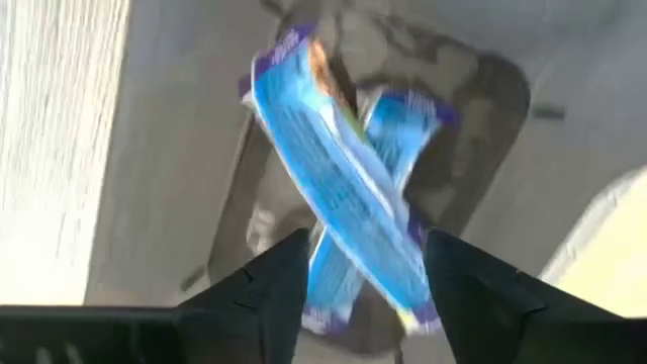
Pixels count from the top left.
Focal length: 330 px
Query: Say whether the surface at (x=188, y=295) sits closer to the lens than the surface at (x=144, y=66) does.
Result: no
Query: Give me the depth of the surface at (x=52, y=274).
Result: around 21.2 cm
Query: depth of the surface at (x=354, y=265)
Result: around 15.4 cm
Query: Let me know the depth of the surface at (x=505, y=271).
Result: around 7.1 cm
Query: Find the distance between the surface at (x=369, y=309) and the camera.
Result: around 18.4 cm
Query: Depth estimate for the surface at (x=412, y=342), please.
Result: around 19.0 cm
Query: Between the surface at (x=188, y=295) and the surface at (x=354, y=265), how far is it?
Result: around 11.5 cm
